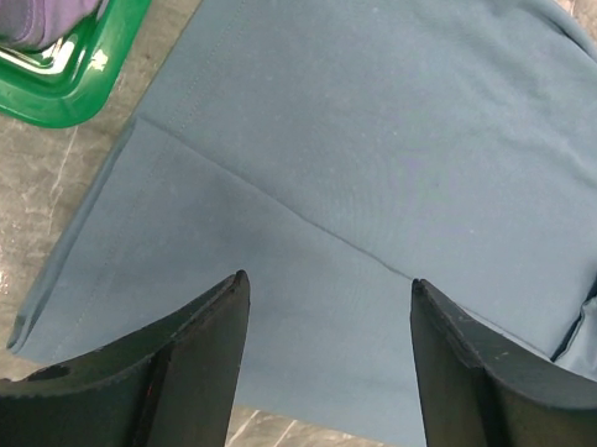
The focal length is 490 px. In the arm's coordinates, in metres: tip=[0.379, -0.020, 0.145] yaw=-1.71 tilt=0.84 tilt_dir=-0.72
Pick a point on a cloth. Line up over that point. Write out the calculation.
Cloth: pixel (376, 112)
Where the gripper would land: (210, 218)
Gap right in the image ≈ 0.104 m
Gap up in the image ≈ 0.058 m
Image right, in the arm's axes = (cos(yaw), sin(yaw)) = (cos(-1.71), sin(-1.71)) = (-0.139, -0.990)
Image up, in the arm's axes = (-sin(yaw), cos(yaw)) = (0.990, -0.139)
Move = gap right · image right + gap up · image up = 0.104 · (-0.139, -0.990) + 0.058 · (0.990, -0.139) = (0.043, -0.111) m
New position = tip + move = (0.379, -0.020) + (0.043, -0.111) = (0.422, -0.131) m
Length of the move = √(0.043² + (-0.111)²) = 0.119 m
Lined up already (within 0.02 m)? 0.119 ≥ 0.02, so no
